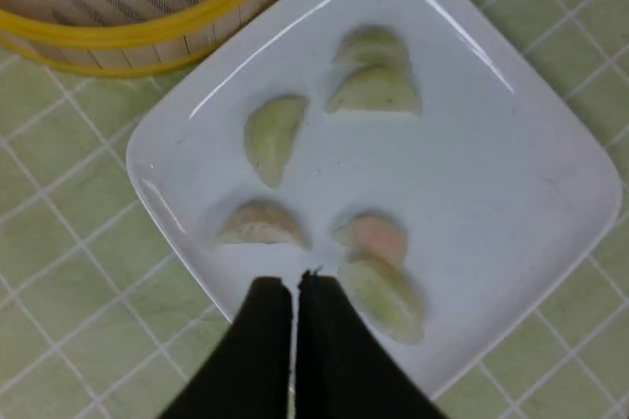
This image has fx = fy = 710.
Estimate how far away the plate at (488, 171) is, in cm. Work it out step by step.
Physical span: about 23.7 cm
Edges: (237, 34), (506, 332)
Span in the image = sqrt((506 - 237)^2 + (332 - 34)^2) = 401 px
Depth = focal length * physical span / span in the image = 710 * 23.7 / 401 = 42.0 cm
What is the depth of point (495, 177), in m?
0.439
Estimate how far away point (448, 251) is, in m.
0.431
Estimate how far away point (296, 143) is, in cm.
43.6
